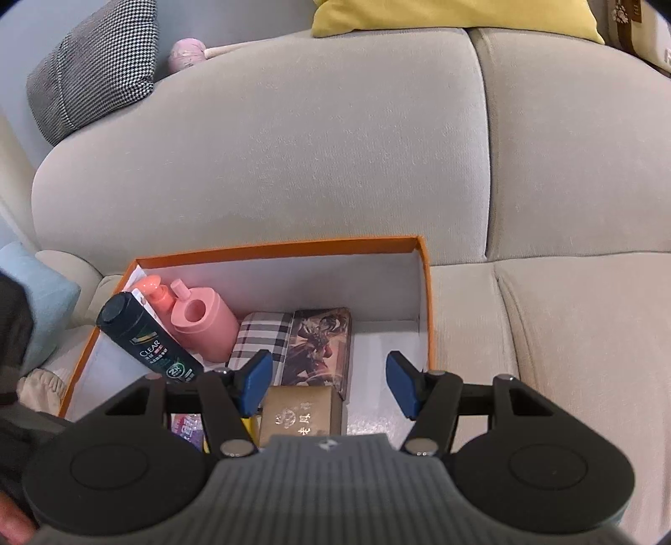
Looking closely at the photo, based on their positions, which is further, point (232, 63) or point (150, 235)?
point (150, 235)

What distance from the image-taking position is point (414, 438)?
60 millimetres

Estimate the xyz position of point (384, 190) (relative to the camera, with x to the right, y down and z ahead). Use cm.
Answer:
(5.5, -11.3, 35.5)

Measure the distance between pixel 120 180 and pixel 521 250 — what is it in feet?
1.999

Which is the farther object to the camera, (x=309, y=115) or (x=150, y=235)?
(x=150, y=235)

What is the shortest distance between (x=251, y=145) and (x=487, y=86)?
0.945 feet

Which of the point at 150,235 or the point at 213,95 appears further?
the point at 150,235

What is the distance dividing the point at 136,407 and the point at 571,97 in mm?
456

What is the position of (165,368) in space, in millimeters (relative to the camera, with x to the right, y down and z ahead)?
(-168, 81, 260)

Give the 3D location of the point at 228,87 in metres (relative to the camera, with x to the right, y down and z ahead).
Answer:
(-0.135, -0.241, 0.307)

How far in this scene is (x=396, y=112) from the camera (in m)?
0.301

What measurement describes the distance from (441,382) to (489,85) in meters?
0.342

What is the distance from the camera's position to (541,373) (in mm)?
248

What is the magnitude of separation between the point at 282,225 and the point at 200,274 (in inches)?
6.02

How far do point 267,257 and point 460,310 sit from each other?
8.25 inches

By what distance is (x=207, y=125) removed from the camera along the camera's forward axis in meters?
0.332

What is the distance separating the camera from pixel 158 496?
38 mm

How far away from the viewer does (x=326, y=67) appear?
0.937 ft

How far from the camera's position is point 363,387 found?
0.888ft

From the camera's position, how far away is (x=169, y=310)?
0.934ft

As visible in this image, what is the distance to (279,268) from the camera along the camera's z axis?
26.1 centimetres
